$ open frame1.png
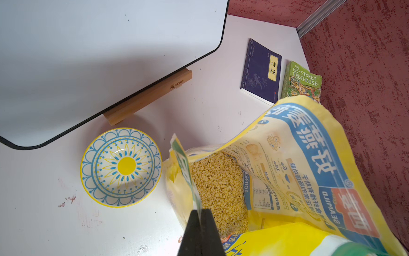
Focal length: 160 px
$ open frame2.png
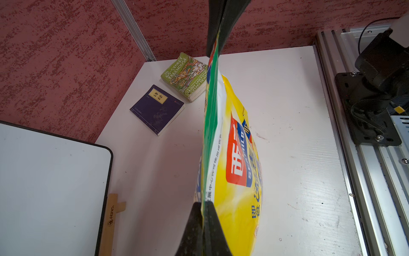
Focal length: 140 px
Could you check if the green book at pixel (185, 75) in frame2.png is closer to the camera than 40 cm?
nope
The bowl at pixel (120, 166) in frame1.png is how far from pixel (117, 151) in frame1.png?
~2.8 cm
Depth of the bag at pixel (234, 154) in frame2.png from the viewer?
13.4 cm or so.
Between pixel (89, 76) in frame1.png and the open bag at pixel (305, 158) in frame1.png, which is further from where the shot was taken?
Pixel (89, 76) in frame1.png is the more distant one.
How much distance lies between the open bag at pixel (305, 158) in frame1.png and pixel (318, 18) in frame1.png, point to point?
About 74.7 cm.
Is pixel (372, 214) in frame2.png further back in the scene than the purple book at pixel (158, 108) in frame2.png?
nope
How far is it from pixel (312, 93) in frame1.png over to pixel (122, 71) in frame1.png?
My estimate is 59.4 cm.
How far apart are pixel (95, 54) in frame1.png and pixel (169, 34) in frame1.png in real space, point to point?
It comes to 12.1 cm.
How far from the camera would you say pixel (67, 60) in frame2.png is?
Looks like 43.6 cm.
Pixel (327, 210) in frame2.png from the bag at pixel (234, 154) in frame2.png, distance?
It's about 27.0 cm.
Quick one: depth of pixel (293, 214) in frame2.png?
That's 27.4 cm.
